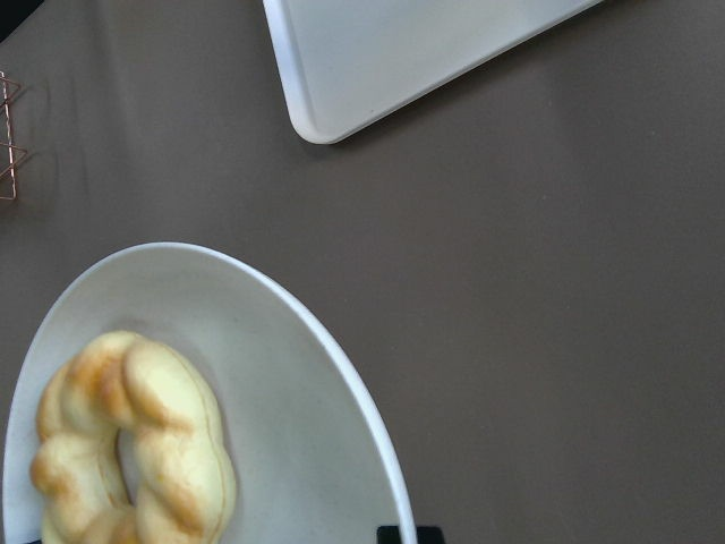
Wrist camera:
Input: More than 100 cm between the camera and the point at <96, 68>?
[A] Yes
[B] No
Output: [B]
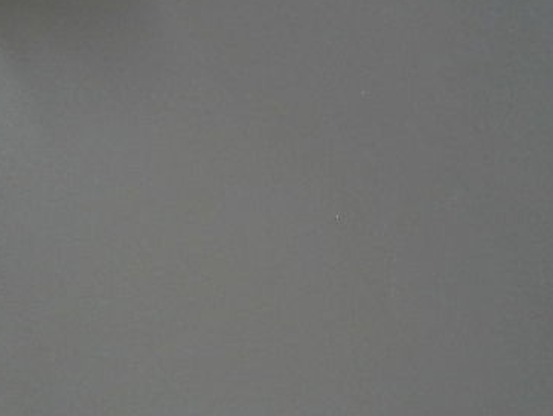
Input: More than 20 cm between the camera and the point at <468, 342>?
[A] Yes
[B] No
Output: [A]
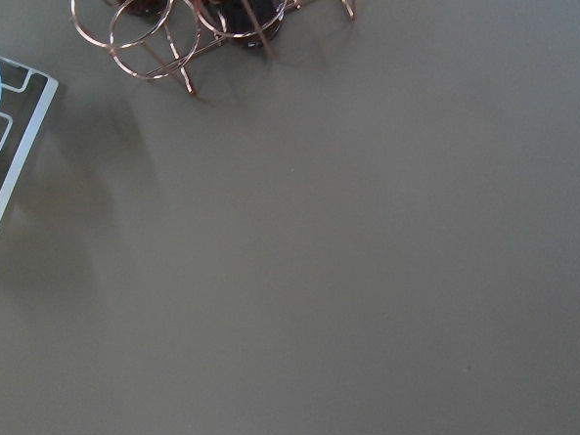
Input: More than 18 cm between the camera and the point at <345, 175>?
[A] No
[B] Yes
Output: [B]
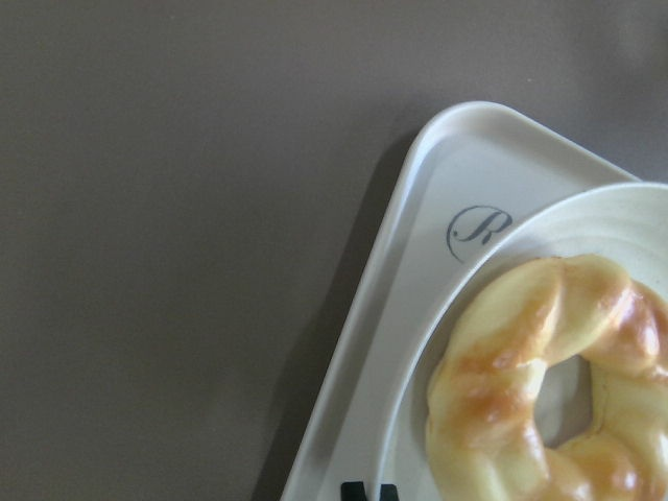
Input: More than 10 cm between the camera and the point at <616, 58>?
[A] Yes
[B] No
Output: [A]
